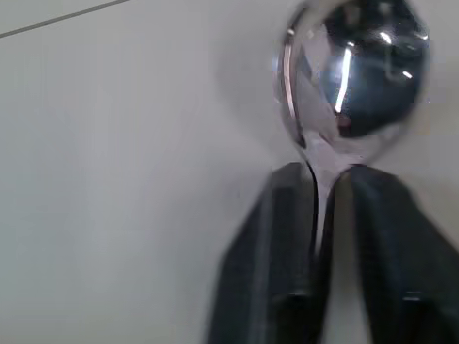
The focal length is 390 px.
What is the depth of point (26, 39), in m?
0.135
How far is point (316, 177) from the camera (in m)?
0.096
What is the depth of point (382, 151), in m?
0.102
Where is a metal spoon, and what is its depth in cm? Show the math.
Position in the image: (354, 54)
Endpoints: (281, 51), (392, 139)
Span in pixels = sqrt((392 - 281)^2 + (139 - 51)^2) = 142 px
Real span: about 3.7 cm
Depth = focal length * real span / span in pixels = 390 * 3.7 / 142 = 10.2 cm
